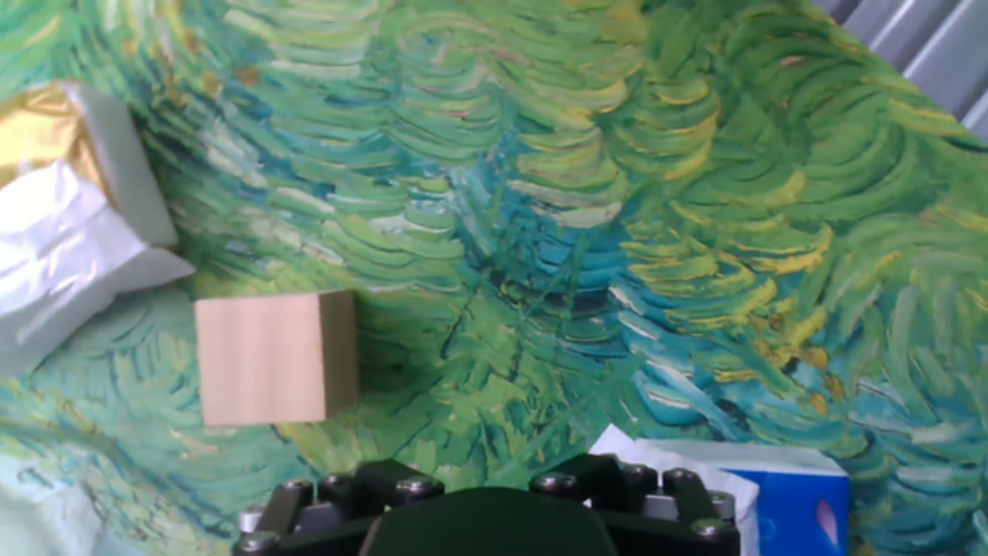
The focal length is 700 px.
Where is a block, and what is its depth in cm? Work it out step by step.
Pixel: (275, 339)
Edge pixels: (200, 364), (355, 354)
Apparent span = sqrt((355 - 200)^2 + (364 - 354)^2) = 155 px
Real span: about 7.4 cm
Distance from the camera = focal length * real span / apparent span = 700 * 7.4 / 155 = 33.4 cm
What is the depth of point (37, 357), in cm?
38.3
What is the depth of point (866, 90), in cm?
35.2
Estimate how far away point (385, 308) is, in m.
0.37
